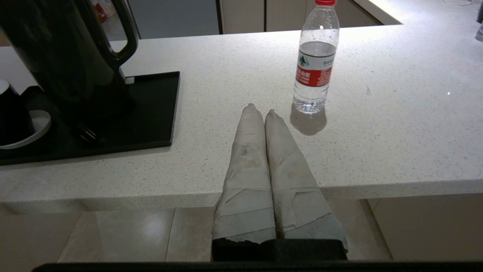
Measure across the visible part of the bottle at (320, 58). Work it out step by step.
True span ≈ 5.9 cm
Edge pixels: (297, 56), (334, 60)
Span in pixels = sqrt((334 - 297)^2 + (60 - 56)^2) = 37 px
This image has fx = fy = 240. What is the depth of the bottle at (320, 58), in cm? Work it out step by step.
Depth = focal length * true span / span in pixels = 240 * 5.9 / 37 = 38.3 cm
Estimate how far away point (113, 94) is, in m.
0.46
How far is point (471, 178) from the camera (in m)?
0.35
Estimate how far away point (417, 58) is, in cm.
58.9
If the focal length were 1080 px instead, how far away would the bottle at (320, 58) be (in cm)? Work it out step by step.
Depth = focal length * true span / span in pixels = 1080 * 5.9 / 37 = 172.2 cm
